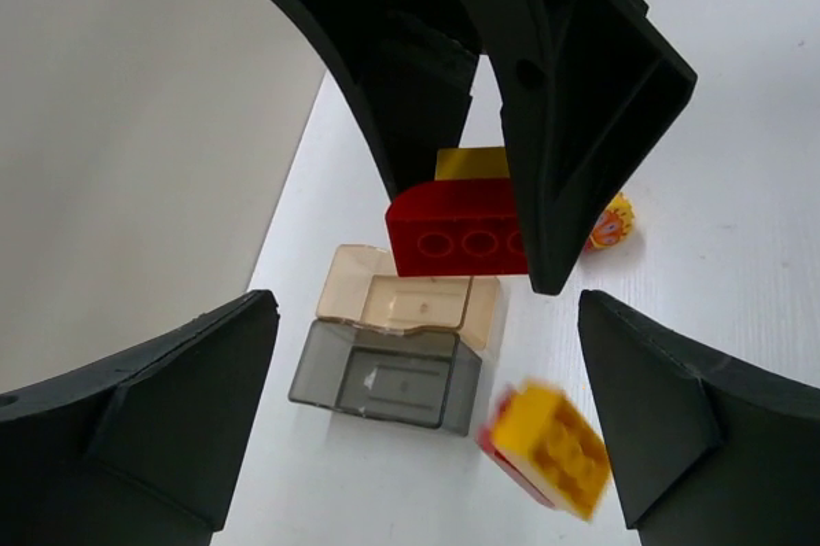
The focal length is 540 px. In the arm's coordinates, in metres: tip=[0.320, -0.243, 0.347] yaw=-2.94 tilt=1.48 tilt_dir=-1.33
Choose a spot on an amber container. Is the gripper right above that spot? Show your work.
Amber container: pixel (404, 306)
Going straight down, the gripper lands at: (632, 481)
Gap right in the picture: about -0.195 m
Gap up in the picture: about 0.184 m
Picture right, in the arm's axes = (cos(yaw), sin(yaw)) = (cos(-2.94), sin(-2.94)) = (-0.980, -0.200)
Picture up, in the arm's axes = (-sin(yaw), cos(yaw)) = (0.200, -0.980)
Move = gap right * picture right + gap up * picture up = -0.195 * (-0.980, -0.200) + 0.184 * (0.200, -0.980) = (0.228, -0.141) m
Goal = tip + move = (0.320, -0.243) + (0.228, -0.141) = (0.548, -0.384) m
Distance to move = sqrt(0.228^2 + (-0.141)^2) = 0.268 m
Lined up (within 0.02 m)? 0.268 >= 0.02, so no
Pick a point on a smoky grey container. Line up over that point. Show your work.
Smoky grey container: pixel (385, 380)
Going straight down, the gripper lands at: (632, 481)
Gap right in the picture: about -0.216 m
Gap up in the picture: about 0.108 m
Picture right, in the arm's axes = (cos(yaw), sin(yaw)) = (cos(-2.94), sin(-2.94)) = (-0.980, -0.200)
Picture up, in the arm's axes = (-sin(yaw), cos(yaw)) = (0.200, -0.980)
Move = gap right * picture right + gap up * picture up = -0.216 * (-0.980, -0.200) + 0.108 * (0.200, -0.980) = (0.233, -0.063) m
Goal = tip + move = (0.320, -0.243) + (0.233, -0.063) = (0.553, -0.306) m
Distance to move = sqrt(0.233^2 + (-0.063)^2) = 0.241 m
Lined up before the move (within 0.02 m)? 0.241 >= 0.02, so no
